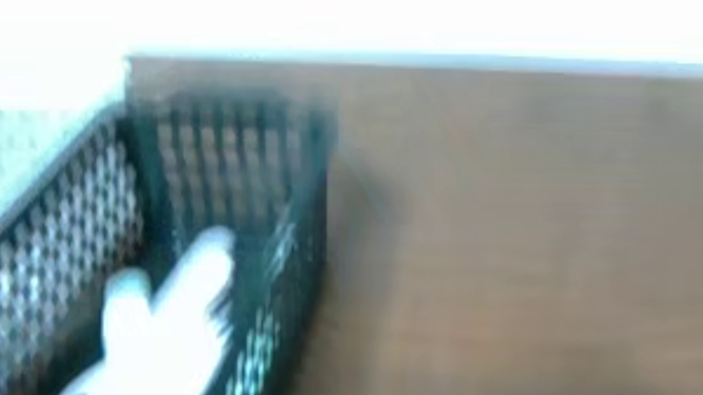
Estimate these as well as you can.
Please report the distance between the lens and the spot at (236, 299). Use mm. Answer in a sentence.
It's roughly 421 millimeters from the lens.
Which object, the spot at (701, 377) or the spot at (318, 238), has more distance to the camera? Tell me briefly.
Looks like the spot at (318, 238).
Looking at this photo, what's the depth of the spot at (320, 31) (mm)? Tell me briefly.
About 654 millimeters.
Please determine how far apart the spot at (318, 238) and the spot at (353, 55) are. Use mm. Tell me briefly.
About 276 millimeters, straight-line.
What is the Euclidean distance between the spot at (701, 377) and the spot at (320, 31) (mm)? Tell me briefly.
approx 427 millimeters
